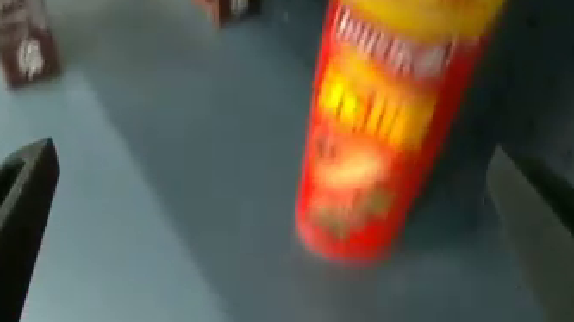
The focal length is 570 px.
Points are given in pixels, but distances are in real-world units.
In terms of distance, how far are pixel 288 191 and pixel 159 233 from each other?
9.3cm

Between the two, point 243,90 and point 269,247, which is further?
point 243,90

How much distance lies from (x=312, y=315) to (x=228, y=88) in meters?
0.21

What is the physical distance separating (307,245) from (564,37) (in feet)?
0.60

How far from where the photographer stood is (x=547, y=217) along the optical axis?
104 mm

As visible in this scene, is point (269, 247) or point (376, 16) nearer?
point (376, 16)

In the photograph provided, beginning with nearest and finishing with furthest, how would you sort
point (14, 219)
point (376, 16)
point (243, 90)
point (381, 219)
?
point (14, 219), point (376, 16), point (381, 219), point (243, 90)

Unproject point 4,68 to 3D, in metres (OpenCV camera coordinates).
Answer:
(-0.210, -0.069, 0.407)

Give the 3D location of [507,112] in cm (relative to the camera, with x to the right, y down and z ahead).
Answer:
(12.1, -2.6, 32.6)

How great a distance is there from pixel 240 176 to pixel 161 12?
0.21 m

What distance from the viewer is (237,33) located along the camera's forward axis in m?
0.51

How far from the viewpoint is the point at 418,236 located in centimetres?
37.7

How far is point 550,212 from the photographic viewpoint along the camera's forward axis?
0.10 m

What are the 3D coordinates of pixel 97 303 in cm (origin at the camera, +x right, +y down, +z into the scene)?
(-11.3, 8.6, 32.9)

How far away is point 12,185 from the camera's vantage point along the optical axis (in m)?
0.10

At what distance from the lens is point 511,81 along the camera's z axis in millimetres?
316

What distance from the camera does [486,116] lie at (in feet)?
1.11

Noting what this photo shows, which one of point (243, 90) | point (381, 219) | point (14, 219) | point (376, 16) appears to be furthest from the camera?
point (243, 90)

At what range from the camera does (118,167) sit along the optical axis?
0.40m

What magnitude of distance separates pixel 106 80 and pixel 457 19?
1.039ft

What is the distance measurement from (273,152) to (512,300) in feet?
0.60

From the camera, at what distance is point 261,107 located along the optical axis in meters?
0.45
